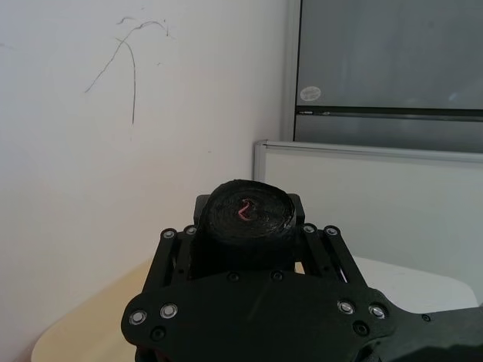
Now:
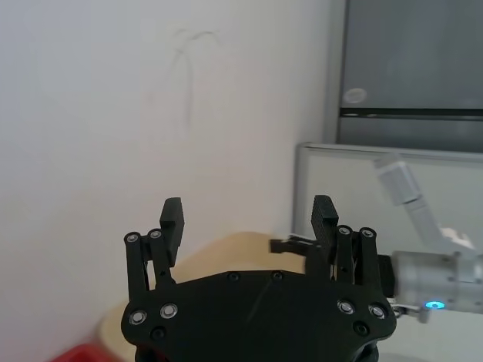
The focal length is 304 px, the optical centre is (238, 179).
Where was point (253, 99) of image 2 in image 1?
[208, 96]
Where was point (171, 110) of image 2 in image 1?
[115, 106]
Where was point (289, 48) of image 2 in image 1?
[244, 44]
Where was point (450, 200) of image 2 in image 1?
[399, 195]
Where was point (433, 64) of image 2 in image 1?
[382, 64]
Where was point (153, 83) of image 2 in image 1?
[93, 76]
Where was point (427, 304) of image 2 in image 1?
hidden
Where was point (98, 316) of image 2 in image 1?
[33, 338]
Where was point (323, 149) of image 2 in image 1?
[281, 147]
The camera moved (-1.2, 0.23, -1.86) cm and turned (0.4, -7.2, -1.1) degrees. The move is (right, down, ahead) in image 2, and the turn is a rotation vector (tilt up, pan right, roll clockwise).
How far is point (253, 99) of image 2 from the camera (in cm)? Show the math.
In image 1: (208, 96)
Lens distortion: small
With the camera's turn undone = (208, 96) rotated by (-0.4, 7.2, 1.1) degrees = (248, 98)
Disparity in x = 248 − 253 = -5 px, too small to triangulate
Depth ≈ 57.5 cm
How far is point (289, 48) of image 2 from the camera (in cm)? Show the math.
In image 1: (244, 44)
Lens distortion: small
With the camera's turn undone = (244, 44) rotated by (-0.4, 7.2, 1.1) degrees = (285, 46)
Disparity in x = 285 − 289 = -4 px, too small to triangulate
Depth ≈ 67.1 cm
